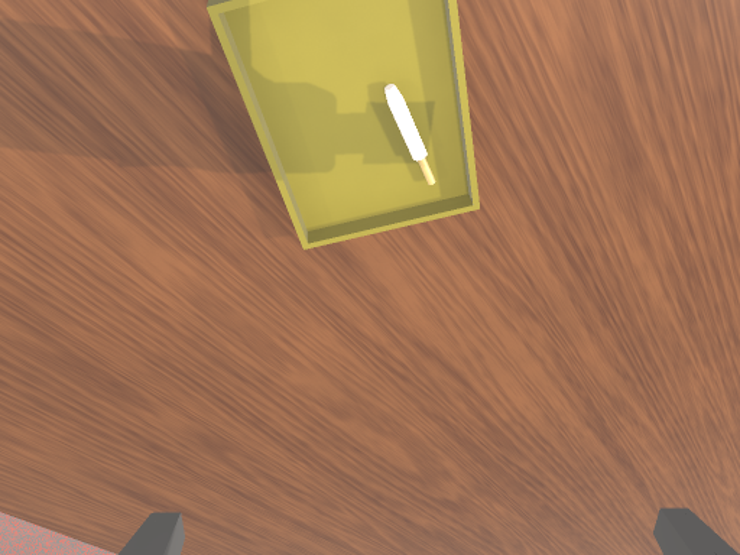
- Say which is more distant from the camera: the tray located at [346, 113] or the spot at [185, 383].
- The spot at [185, 383].
- Estimate the camera's range to the spot at [565, 252]. Round it. Don't use digits.
- Fourteen inches.
- So how far away from us is the plug located at [408, 129] in this picture? Round it. Don't use digits.
- Eleven inches.
- In terms of depth, which comes first from the camera: the spot at [531, 334] or the spot at [471, 474]?
- The spot at [531, 334].
- Now determine: the spot at [667, 357] or the spot at [16, 364], which is farther from the camera?
- The spot at [667, 357].
- For this image, determine the depth of the spot at [44, 538]. Round it. Don't use digits.
- Eighty-one inches.
- The plug located at [408, 129] to the tray located at [346, 113], how far? Round it. Don't use digits.
- One inch.
